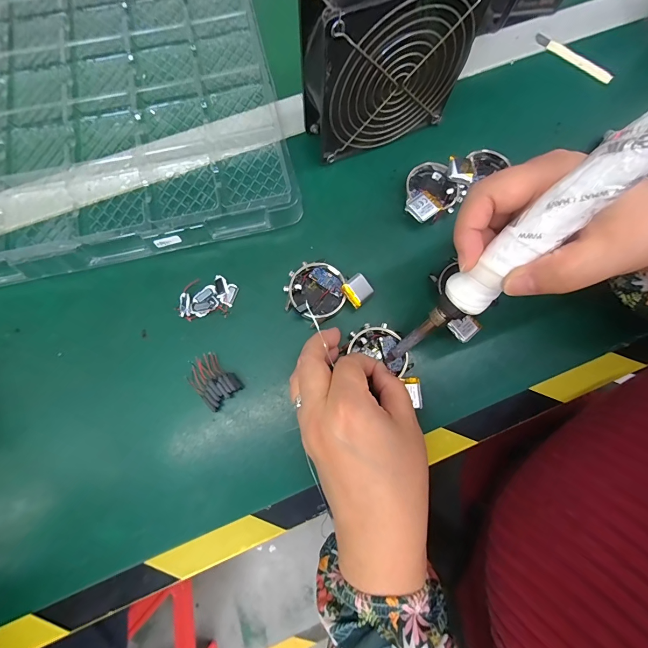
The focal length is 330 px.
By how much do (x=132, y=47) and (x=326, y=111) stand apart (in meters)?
0.249

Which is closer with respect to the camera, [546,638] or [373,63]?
[546,638]

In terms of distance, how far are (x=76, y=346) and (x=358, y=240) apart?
0.816 feet

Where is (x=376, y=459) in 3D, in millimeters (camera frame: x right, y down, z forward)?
(28, 73, 180)

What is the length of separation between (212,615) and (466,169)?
111.7 cm

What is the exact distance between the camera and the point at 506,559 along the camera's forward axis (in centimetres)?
21.1

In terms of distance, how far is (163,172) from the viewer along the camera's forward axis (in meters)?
0.295

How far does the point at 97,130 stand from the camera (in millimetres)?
309

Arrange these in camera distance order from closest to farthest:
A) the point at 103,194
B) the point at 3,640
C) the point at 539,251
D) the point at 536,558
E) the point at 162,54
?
1. the point at 539,251
2. the point at 536,558
3. the point at 3,640
4. the point at 103,194
5. the point at 162,54

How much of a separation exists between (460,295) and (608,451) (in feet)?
0.473

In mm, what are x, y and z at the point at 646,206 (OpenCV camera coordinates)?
(154, -56, 159)

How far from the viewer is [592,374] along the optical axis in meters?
0.265

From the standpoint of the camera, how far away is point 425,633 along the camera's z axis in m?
0.169

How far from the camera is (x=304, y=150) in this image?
305 mm

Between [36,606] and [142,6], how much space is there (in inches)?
21.11

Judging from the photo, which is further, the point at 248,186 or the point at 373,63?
the point at 248,186

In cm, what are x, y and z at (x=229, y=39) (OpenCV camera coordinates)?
(-9.5, -28.7, 33.5)

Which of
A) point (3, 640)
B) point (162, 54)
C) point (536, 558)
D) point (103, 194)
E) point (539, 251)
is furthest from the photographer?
point (162, 54)

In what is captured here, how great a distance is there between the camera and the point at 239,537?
23.3 centimetres

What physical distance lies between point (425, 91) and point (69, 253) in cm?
30.6

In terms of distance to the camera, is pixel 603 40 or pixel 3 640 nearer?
pixel 3 640

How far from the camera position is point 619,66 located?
0.333 meters

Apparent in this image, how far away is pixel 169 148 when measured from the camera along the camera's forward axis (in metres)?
0.301
